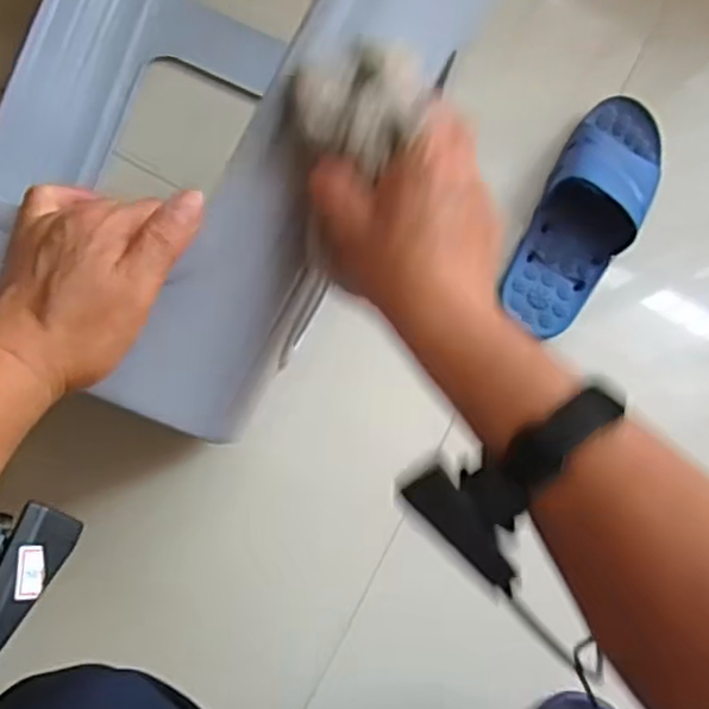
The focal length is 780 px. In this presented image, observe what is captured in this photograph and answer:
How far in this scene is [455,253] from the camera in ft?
1.325

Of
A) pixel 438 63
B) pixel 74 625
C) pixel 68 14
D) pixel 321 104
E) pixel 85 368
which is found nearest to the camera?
pixel 85 368

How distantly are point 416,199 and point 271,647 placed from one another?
497mm

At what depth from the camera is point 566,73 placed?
1.433m

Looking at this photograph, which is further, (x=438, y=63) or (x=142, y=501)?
(x=142, y=501)

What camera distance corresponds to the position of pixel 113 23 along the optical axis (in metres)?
0.797

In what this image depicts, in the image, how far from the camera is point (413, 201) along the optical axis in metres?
0.406

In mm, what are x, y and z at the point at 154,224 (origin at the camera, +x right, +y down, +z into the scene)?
(-102, -66, 402)

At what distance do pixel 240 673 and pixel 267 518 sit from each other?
0.149m

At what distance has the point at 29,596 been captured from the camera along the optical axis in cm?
35.1

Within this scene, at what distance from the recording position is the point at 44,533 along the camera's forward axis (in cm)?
36.0

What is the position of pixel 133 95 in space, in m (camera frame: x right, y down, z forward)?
(-0.223, -0.260, 0.806)

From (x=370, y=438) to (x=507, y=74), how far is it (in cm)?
93.1

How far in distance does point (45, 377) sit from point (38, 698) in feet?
0.590

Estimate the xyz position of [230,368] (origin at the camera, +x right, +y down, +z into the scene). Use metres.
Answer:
(-0.077, 0.009, 0.481)

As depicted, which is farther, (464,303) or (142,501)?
(142,501)

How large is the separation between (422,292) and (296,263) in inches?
4.18

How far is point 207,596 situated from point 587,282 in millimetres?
486

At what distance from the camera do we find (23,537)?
13.92 inches

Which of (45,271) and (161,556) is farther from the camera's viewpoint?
(161,556)

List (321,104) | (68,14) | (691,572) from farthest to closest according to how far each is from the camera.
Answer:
(68,14)
(321,104)
(691,572)

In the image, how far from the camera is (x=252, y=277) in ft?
1.565

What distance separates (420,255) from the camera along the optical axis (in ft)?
1.312
